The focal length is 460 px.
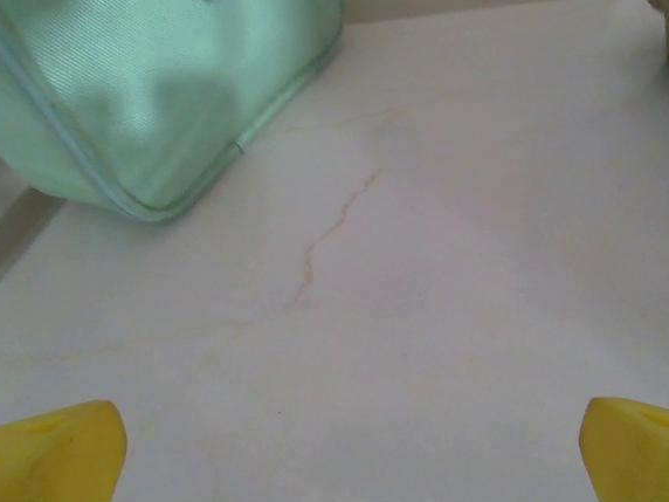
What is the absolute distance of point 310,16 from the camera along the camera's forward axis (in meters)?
0.327

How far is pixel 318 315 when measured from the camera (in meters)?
0.200

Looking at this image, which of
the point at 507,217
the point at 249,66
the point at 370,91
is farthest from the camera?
the point at 370,91

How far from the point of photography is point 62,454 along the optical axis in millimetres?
77

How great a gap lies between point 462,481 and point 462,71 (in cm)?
27.1

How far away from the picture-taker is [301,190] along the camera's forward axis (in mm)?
263

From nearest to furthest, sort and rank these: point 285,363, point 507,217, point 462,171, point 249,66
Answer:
1. point 285,363
2. point 507,217
3. point 462,171
4. point 249,66

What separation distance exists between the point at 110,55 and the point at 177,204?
81 mm

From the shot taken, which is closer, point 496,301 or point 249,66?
point 496,301

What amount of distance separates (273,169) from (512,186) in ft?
0.457

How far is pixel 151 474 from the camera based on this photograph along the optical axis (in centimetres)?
16.6

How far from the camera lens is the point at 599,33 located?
0.323 m

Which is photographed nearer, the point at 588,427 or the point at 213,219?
the point at 588,427

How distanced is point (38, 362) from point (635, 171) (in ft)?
0.985

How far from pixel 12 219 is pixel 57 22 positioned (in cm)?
19.7

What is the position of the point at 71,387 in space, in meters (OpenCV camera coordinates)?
(-0.114, 0.059, 0.200)

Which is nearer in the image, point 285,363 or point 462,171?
point 285,363

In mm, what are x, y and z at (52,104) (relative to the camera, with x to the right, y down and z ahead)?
(-118, -61, 192)

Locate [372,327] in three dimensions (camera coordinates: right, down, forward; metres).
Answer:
(0.016, 0.031, 0.190)

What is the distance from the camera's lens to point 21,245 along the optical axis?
28.7 cm

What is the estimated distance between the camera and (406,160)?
26.3 cm

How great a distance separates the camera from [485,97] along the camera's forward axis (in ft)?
0.961

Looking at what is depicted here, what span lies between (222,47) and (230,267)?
0.127 m
